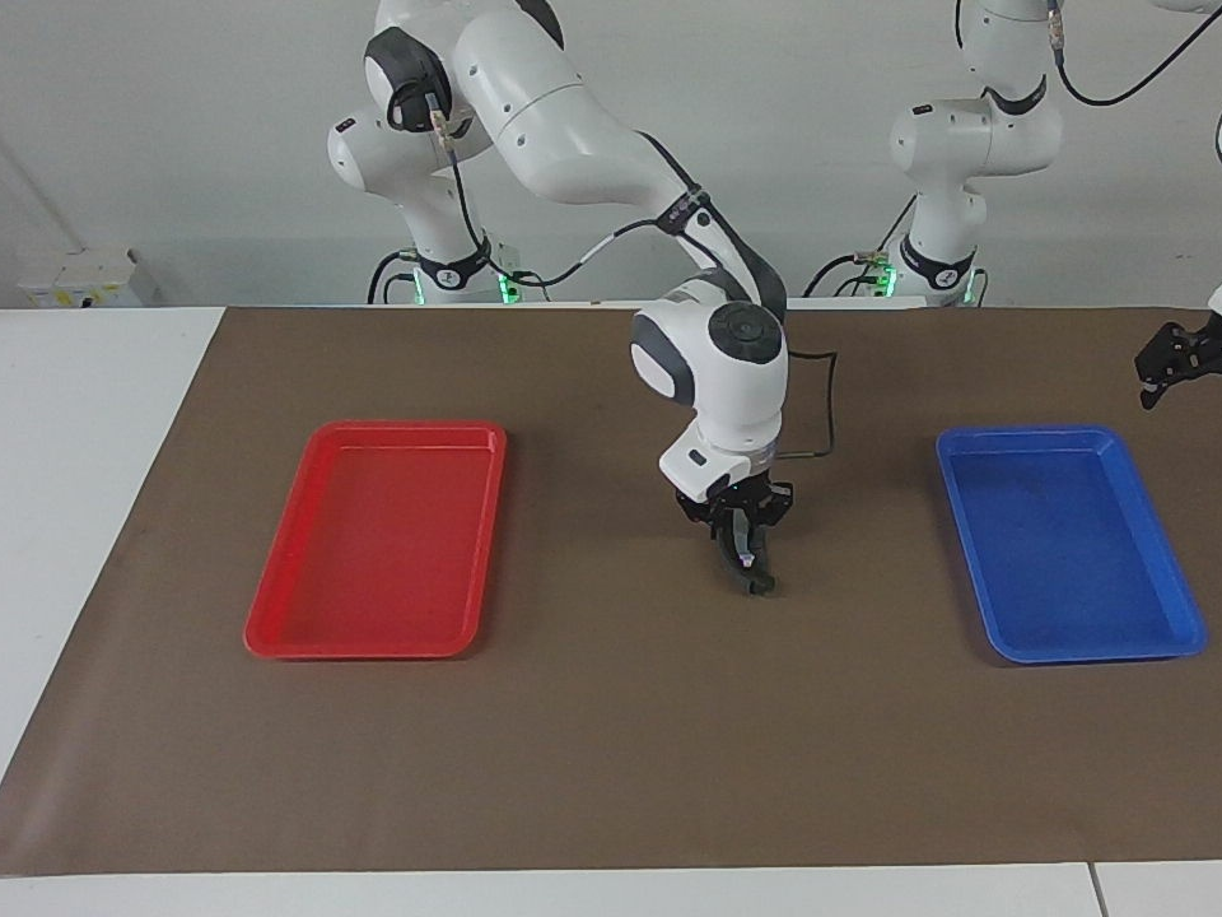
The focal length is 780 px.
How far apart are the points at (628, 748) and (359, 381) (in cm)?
66.9
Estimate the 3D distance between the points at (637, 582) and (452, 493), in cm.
28.0
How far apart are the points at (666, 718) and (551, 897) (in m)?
0.205
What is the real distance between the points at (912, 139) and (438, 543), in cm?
86.1
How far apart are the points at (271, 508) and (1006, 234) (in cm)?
172.8
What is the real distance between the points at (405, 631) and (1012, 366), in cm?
92.8
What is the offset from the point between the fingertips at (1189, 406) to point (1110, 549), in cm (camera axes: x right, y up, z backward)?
2.1, -17.1, -19.6
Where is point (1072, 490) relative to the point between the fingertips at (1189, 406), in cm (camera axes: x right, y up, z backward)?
-0.6, -9.7, -24.2
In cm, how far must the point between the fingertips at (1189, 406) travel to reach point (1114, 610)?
27.8
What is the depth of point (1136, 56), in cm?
159.7
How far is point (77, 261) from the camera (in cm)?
184.8
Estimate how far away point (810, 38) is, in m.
1.533
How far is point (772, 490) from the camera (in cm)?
91.1
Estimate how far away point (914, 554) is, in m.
0.998
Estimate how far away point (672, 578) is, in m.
0.970
